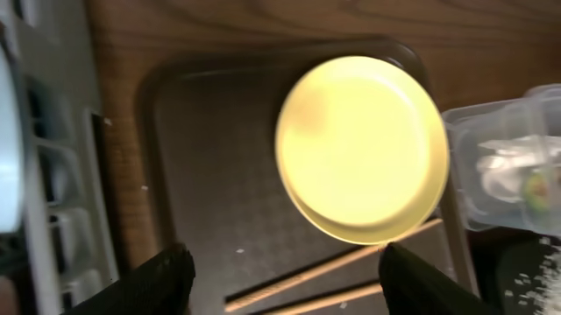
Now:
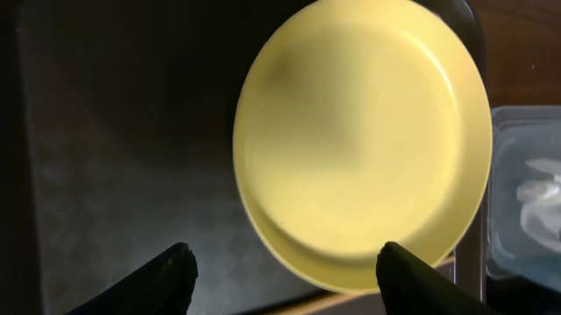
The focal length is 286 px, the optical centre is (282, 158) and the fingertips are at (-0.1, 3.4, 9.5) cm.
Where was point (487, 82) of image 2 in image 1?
[435, 96]
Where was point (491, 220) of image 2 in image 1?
[462, 190]
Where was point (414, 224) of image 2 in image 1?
[402, 203]
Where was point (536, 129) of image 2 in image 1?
[481, 120]
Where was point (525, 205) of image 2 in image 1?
[483, 174]
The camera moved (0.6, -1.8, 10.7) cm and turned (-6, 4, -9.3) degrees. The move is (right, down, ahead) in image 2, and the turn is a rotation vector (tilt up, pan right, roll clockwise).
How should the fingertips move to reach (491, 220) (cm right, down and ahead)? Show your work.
In image 1: (462, 190)
Lens distortion: small
Without the rotation = (462, 190) rotated by (6, -4, 9.3) degrees = (429, 185)
Shift in x = 429 - 491 = -62 px
Pixels from centre = 429 - 282 = 147 px
Depth = (focal length * move right - pixels from centre * move ahead) / shift = (286 * 0.6 - 147 * 10.7) / (-62) = (171.6 - 1572.9) / (-62) = -1401.3 / (-62) = 22.6 cm
Right of the camera: about 16.7 cm
Down from the camera: about 5.0 cm
Offset = (right, down, depth) - fingertips = (16.7, 5.0, 22.6) - (-0.1, 3.4, 9.5) = (16.8, 1.6, 13.1) cm
Would the fingertips close on that exact spot? no
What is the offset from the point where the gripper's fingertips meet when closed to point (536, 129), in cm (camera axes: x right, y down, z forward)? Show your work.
In image 1: (481, 120)
Lens distortion: small
Without the rotation = (481, 120) rotated by (6, -4, 9.3) degrees = (461, 122)
Shift in x = 461 - 536 = -75 px
Pixels from centre = 461 - 282 = 179 px
Depth = (focal length * move right - pixels from centre * move ahead) / shift = (286 * 0.6 - 179 * 10.7) / (-75) = (171.6 - 1915.3) / (-75) = -1743.7 / (-75) = 23.2 cm
Right of the camera: about 20.9 cm
Down from the camera: about -2.4 cm
Offset = (right, down, depth) - fingertips = (20.9, -2.4, 23.2) - (-0.1, 3.4, 9.5) = (21.0, -5.8, 13.7) cm
Would the fingertips close on that exact spot? no
